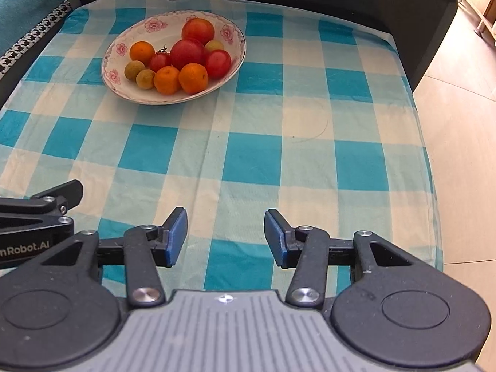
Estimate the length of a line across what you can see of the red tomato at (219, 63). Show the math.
Actual size ~ 3.1 cm
Edge pixels: (205, 68), (231, 59)
Apparent size = sqrt((231 - 205)**2 + (68 - 59)**2) = 28 px
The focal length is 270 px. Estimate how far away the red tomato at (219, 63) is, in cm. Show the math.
Depth = focal length * actual size / apparent size = 270 * 3.1 / 28 = 29.9 cm
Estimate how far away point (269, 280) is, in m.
0.21
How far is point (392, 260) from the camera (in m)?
0.07
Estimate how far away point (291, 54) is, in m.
0.35
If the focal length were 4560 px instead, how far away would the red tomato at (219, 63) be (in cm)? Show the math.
Depth = focal length * actual size / apparent size = 4560 * 3.1 / 28 = 504.9 cm
